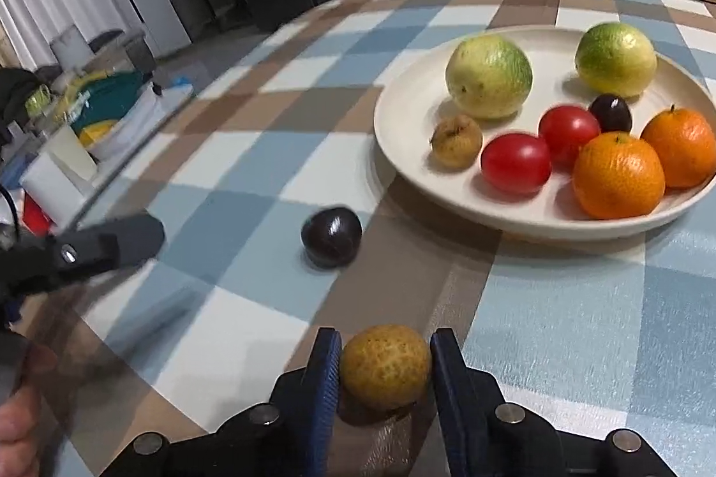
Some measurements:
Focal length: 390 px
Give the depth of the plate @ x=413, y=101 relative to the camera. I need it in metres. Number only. 0.235
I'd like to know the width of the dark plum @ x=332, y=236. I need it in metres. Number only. 0.027
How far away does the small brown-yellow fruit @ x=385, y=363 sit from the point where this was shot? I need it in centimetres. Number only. 10.9
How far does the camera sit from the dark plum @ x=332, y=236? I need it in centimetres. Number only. 16.8
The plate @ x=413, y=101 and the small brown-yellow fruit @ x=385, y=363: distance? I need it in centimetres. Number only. 17.8
